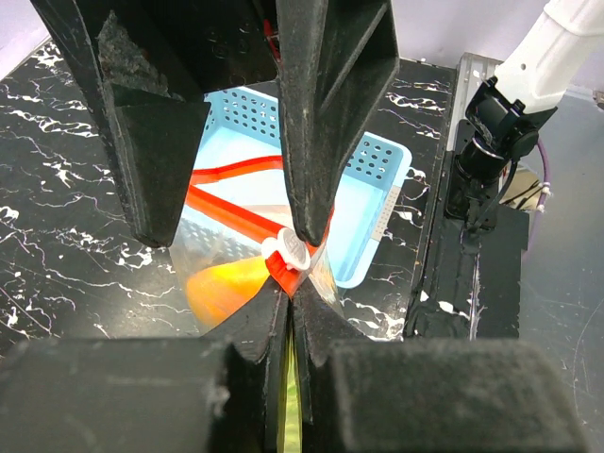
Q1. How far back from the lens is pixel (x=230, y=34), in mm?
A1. Roughly 134 millimetres.

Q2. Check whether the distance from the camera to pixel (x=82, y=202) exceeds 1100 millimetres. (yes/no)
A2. no

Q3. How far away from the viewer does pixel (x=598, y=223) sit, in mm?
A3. It's about 514 millimetres away.

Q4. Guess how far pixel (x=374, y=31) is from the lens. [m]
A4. It's 0.125 metres away.

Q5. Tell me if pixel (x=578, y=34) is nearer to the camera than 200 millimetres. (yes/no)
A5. no

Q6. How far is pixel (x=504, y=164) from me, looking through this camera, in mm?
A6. Its depth is about 489 millimetres.

